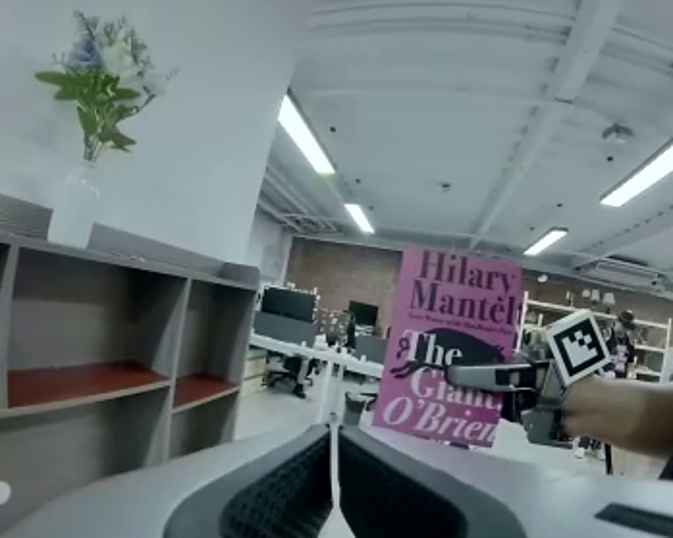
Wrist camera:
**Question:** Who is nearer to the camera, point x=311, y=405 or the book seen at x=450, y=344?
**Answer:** book seen at x=450, y=344

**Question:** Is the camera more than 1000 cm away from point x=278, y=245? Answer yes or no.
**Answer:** no

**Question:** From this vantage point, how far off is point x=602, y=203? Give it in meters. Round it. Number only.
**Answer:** 2.02

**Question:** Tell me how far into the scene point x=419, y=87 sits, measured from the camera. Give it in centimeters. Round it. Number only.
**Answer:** 167

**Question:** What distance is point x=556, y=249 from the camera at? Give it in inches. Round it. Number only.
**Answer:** 153

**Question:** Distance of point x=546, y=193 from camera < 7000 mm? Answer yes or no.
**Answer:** yes

